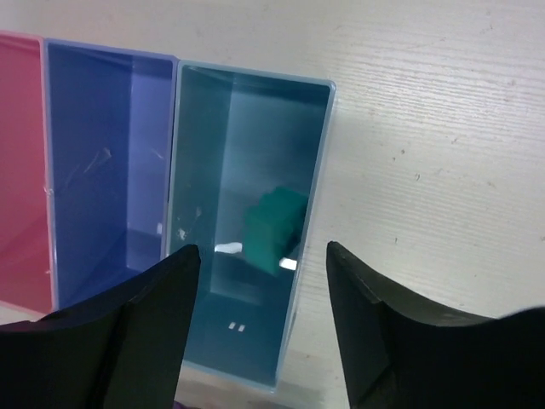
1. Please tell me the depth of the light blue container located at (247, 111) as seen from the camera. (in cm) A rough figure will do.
22 centimeters
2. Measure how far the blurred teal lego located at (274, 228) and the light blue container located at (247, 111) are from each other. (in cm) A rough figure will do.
8 centimeters
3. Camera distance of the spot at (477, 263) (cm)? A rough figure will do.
22 centimeters
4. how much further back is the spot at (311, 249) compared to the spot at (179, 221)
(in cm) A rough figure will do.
5 centimeters
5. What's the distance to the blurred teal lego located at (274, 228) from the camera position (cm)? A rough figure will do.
22 centimeters
